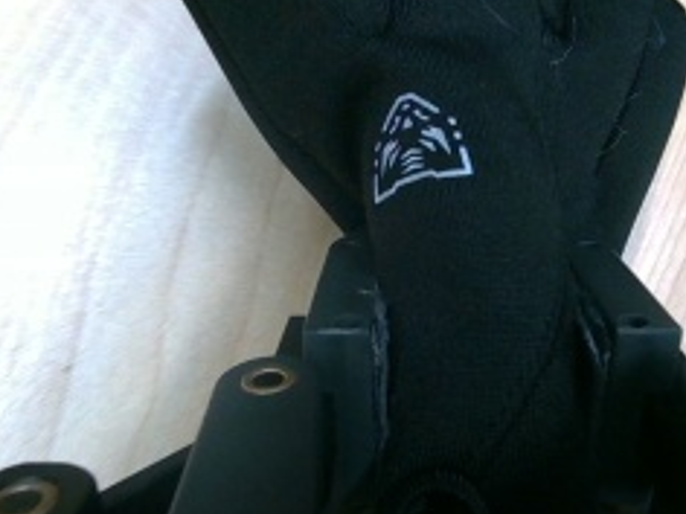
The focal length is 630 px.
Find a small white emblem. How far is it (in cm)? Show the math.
Pixel: (420, 149)
Edges: (374, 154), (460, 128)
Size in pixels = √((460 − 374)² + (154 − 128)²) = 90 px
True size ≈ 1.4 cm
Depth = focal length × true size ÷ size in pixels = 630 × 1.4 ÷ 90 = 9.8 cm
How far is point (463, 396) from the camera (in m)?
0.086
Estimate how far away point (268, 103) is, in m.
0.106
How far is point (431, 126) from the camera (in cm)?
9.3
